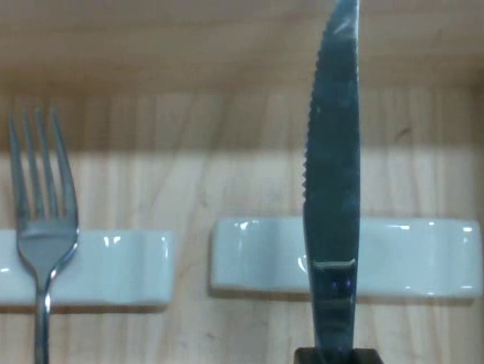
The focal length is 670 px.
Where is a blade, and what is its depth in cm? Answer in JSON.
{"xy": [330, 210], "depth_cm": 17.3}
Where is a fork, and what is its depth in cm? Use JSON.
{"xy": [48, 224], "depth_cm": 28.2}
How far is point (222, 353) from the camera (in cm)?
27.6
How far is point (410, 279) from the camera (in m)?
0.27
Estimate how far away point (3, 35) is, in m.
0.26
